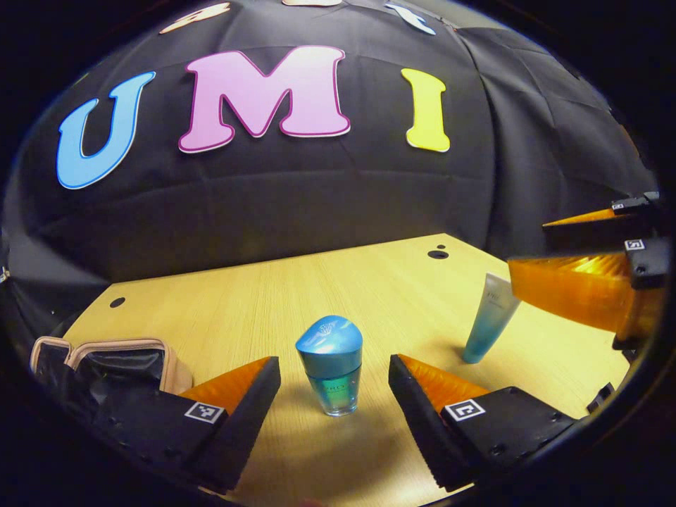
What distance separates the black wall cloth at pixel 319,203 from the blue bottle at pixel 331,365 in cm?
44.2 centimeters

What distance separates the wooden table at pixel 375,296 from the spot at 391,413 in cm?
24.0 centimeters

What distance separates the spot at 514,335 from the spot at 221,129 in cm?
64.0 centimeters

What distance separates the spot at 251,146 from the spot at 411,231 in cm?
47.3 centimeters

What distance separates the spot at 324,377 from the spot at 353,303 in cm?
26.4 centimeters

